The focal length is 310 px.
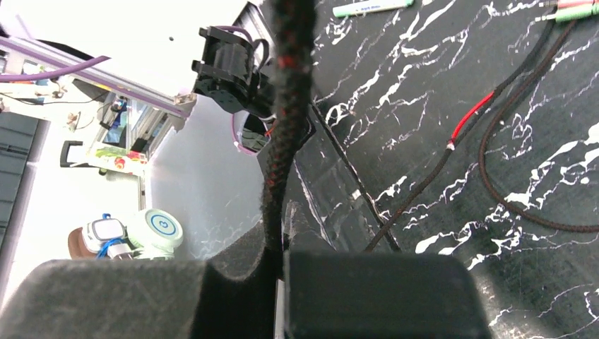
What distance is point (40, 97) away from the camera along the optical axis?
1086 millimetres

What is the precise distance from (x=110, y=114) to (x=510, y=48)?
1.284 m

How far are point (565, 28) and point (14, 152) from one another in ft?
9.318

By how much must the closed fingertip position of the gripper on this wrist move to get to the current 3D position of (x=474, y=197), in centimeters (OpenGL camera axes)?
(15.7, -0.4, -11.1)

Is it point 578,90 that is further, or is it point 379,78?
point 379,78

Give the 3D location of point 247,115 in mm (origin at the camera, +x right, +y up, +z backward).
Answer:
(-94, 102, -549)

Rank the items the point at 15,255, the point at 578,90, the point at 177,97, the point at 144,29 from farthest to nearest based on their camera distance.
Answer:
the point at 15,255 → the point at 177,97 → the point at 144,29 → the point at 578,90

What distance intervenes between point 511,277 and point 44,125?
3.003m

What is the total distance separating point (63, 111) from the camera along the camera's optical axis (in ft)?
3.748

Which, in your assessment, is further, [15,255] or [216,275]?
[15,255]

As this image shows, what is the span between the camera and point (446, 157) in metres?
0.286

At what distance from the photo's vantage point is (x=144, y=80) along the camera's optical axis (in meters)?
0.672

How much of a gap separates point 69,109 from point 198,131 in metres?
0.804

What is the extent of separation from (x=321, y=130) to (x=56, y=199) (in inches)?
93.24

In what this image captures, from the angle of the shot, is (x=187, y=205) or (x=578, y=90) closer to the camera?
(x=578, y=90)

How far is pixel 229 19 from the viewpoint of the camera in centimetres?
66.2

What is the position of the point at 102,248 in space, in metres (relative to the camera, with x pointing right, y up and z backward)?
(-0.338, -0.130, -0.520)

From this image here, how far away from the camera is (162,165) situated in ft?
2.590

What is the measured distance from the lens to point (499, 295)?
0.759 ft

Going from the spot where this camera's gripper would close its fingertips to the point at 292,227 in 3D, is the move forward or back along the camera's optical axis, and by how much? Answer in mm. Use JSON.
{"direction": "back", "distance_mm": 44}

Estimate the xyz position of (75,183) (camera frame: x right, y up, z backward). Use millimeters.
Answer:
(-1612, -81, -2180)

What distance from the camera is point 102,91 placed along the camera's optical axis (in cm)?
114.7

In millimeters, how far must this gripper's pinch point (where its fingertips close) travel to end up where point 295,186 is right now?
268

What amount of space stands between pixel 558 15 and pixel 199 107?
0.648 m

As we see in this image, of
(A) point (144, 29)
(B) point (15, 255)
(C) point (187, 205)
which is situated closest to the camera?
(A) point (144, 29)

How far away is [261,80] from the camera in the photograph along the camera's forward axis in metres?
0.431

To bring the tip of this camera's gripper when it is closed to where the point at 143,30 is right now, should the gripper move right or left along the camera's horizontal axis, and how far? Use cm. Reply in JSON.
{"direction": "left", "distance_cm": 17.0}
